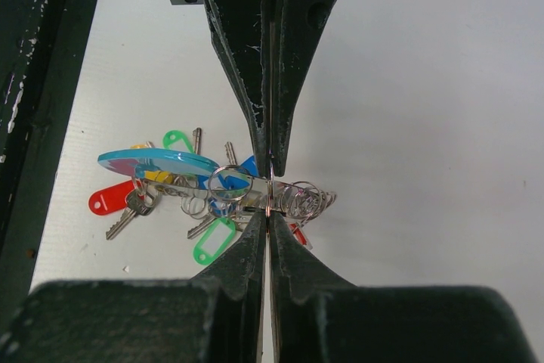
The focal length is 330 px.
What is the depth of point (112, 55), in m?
0.31
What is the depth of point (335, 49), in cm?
38.0
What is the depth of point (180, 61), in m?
0.33
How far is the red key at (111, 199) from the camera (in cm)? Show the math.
True size ≈ 2.2 cm
Edges: (108, 188), (116, 211)
Size in the image = √((116 - 108)² + (211 - 188)²) = 24 px
Depth = focal length · true size / size in the image = 330 · 2.2 / 24 = 30.3 cm
